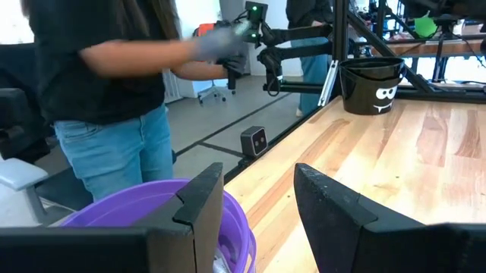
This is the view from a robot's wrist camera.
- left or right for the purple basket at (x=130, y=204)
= left
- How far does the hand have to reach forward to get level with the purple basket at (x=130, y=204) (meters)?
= 0.087
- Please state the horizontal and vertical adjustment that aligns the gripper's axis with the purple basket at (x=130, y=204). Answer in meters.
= left: 0.109, down: 0.077
